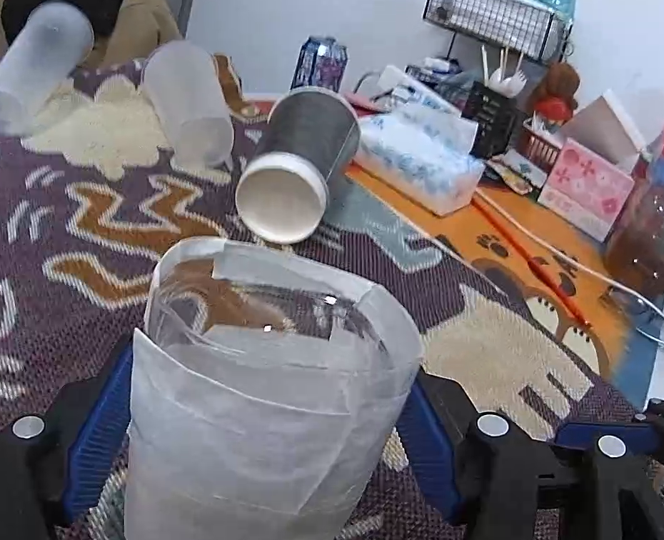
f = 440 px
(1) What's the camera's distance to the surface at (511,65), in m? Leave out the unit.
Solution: 0.653
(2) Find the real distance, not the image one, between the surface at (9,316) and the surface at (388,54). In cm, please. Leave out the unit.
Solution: 105.6
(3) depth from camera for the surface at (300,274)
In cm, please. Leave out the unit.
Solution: 11.9
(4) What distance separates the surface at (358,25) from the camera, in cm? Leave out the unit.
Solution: 104.6
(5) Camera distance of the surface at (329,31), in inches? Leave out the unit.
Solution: 43.9
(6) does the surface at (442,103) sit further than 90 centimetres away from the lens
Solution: no
